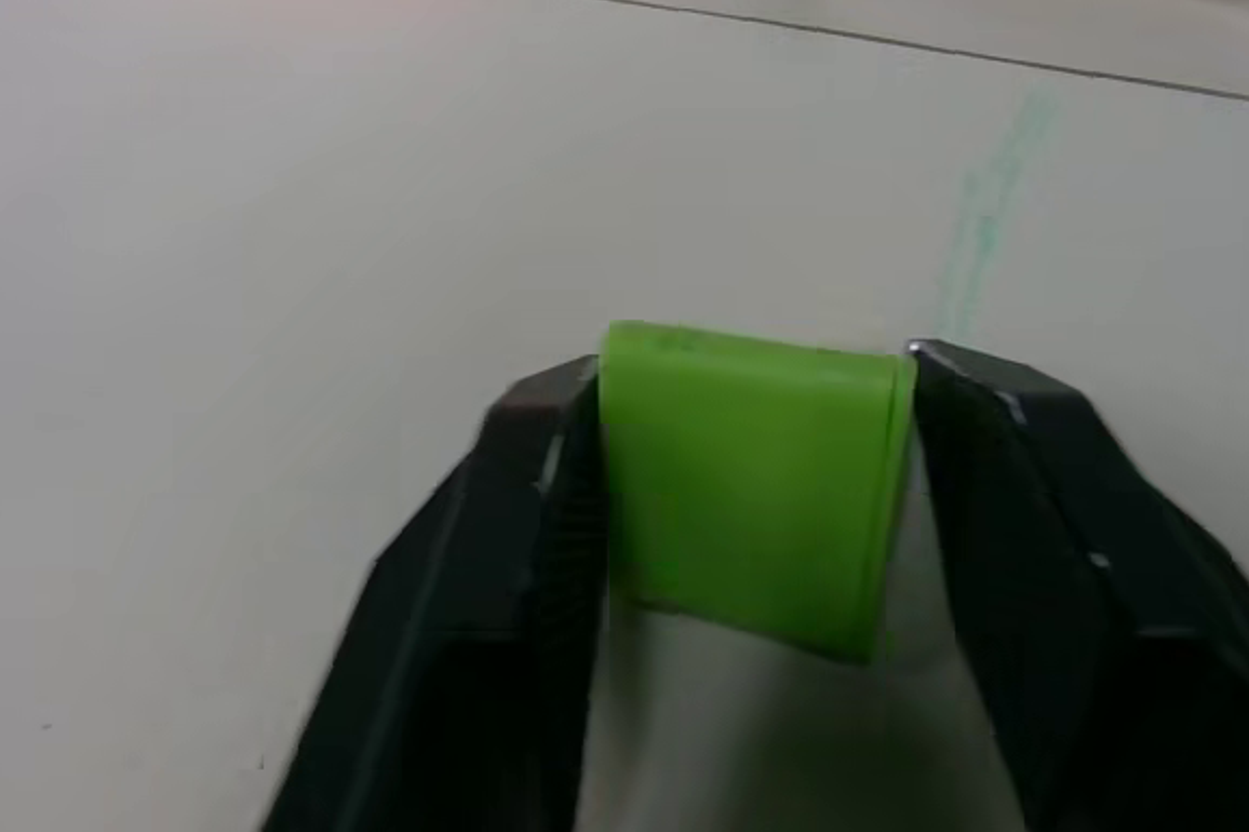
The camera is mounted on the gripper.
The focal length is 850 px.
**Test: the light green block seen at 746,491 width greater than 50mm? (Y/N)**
N

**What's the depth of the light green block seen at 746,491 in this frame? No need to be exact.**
About 8cm from the camera.

